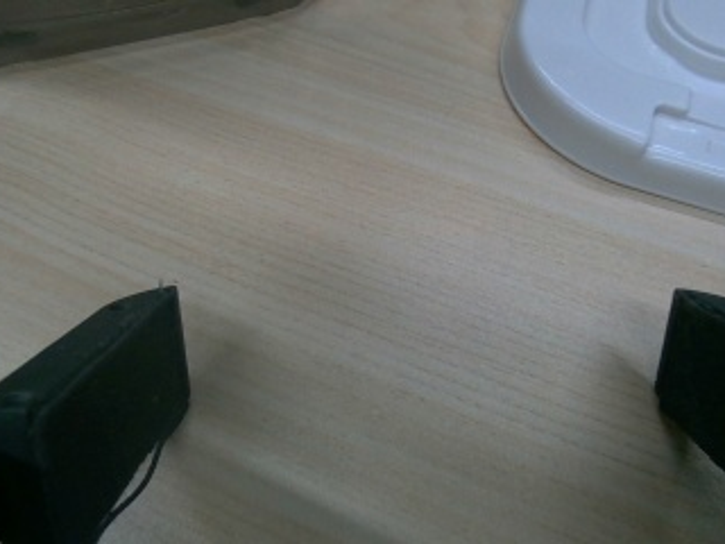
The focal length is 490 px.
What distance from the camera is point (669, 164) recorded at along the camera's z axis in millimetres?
111

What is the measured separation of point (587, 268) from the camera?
109mm

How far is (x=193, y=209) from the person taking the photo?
11.9cm

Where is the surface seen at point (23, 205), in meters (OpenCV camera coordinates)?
(-0.082, -0.016, 0.121)

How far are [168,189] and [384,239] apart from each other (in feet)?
0.179

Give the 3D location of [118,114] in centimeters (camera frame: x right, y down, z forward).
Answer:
(-6.5, -4.2, 13.3)

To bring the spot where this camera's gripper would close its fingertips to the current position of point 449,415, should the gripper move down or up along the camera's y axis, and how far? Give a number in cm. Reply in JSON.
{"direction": "down", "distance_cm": 2.2}

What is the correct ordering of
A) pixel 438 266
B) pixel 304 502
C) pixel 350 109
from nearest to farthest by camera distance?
pixel 304 502
pixel 438 266
pixel 350 109

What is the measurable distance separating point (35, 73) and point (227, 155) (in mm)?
66

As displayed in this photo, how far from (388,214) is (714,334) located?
0.069 meters

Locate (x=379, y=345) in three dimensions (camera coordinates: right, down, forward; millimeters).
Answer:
(4, 15, 102)

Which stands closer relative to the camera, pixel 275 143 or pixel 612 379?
pixel 612 379

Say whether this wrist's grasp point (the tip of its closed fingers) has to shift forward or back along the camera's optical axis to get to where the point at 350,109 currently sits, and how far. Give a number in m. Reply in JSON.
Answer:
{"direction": "forward", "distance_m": 0.020}

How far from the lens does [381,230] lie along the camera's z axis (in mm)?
115

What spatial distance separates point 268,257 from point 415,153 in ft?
0.150

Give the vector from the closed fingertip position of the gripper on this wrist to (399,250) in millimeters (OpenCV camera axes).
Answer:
(-4, -11, 0)

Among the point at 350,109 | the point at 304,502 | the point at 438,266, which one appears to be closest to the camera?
the point at 304,502

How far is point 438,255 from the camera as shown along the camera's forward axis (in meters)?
0.112

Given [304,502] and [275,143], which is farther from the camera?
[275,143]

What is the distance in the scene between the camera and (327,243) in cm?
11.4

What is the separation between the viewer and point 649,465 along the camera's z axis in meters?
0.090

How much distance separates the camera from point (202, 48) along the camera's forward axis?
0.144 meters

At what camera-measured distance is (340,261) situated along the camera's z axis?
11.1 cm

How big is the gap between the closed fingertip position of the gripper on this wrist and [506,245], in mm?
24

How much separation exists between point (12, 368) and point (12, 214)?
40 mm

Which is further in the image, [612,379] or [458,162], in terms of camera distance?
[458,162]

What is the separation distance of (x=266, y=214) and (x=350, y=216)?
20 mm
